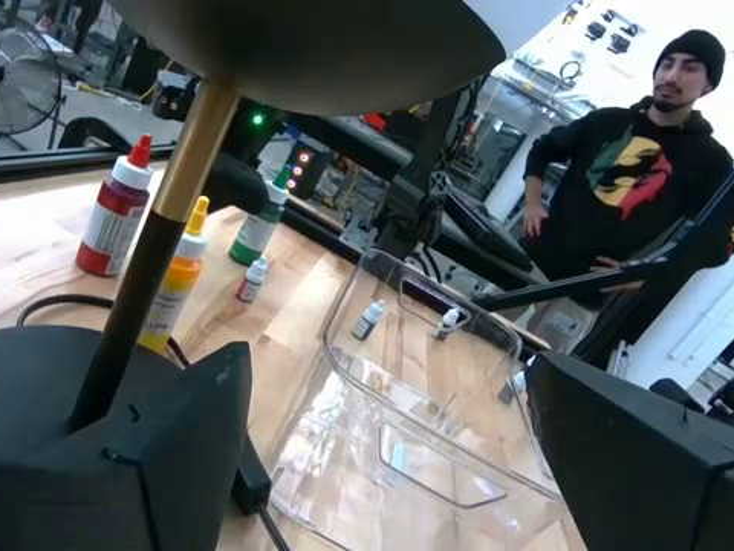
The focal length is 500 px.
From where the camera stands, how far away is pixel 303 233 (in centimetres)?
78.2

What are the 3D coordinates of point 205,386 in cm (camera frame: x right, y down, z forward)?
(-2.6, 1.8, 7.9)

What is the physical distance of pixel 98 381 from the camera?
0.216 m

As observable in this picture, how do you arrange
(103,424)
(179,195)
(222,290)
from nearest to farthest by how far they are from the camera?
(103,424)
(179,195)
(222,290)

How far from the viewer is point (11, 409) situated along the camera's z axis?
22.4 cm

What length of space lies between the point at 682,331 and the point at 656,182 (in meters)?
1.425

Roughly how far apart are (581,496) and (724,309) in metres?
2.983

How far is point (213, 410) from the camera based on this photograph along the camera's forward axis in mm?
80

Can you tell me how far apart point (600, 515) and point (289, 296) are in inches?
19.49

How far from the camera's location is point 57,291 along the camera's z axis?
1.208 feet

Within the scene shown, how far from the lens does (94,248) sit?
40.1 cm

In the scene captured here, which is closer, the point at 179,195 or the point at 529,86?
the point at 179,195

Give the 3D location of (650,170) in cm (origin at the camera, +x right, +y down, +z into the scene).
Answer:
(87.0, -32.2, 154.6)

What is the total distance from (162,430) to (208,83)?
0.146 metres

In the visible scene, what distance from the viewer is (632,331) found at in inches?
30.62

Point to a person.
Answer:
(621,169)

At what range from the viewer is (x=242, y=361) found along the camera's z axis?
95 millimetres

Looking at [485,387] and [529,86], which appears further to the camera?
[529,86]
